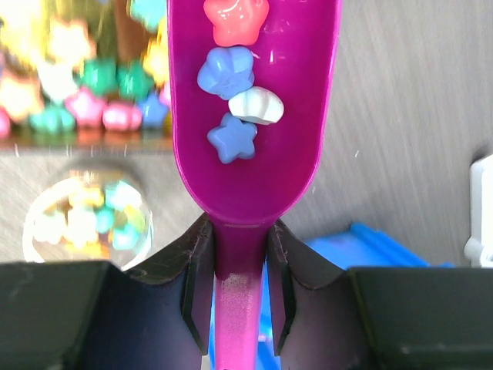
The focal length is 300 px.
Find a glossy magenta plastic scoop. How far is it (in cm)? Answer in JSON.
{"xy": [243, 194], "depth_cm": 12.4}
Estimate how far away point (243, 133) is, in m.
0.12
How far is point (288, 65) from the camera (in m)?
0.12
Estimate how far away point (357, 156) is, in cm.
34.1
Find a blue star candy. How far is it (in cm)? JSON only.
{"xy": [233, 136], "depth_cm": 12.4}
